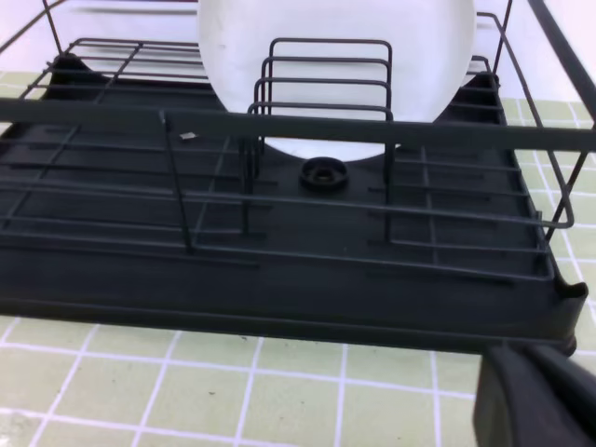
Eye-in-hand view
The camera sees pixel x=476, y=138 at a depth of 26.6 centimeters.
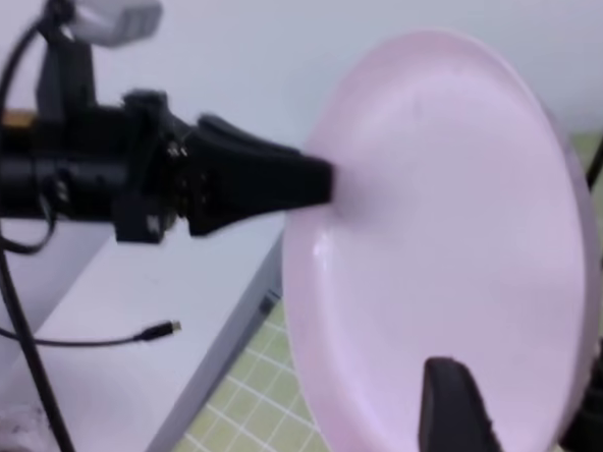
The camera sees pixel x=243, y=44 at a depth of 84.1 centimeters.
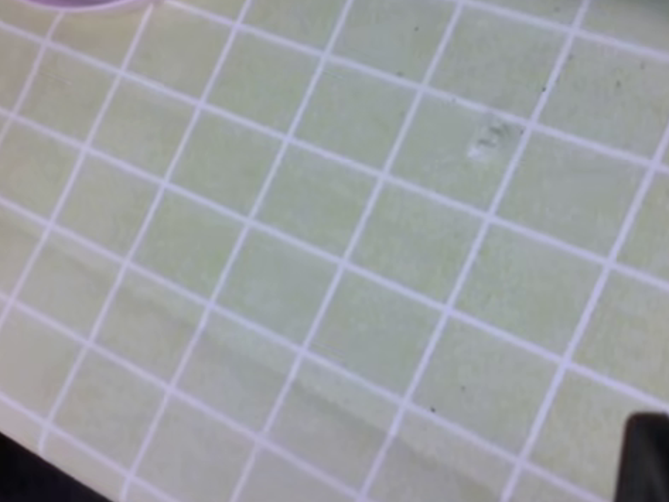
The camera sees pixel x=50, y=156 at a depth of 40.9 centimeters.
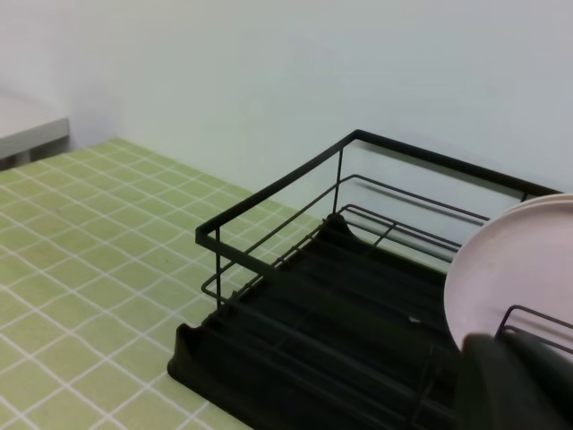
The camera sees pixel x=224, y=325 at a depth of 48.3 centimeters.
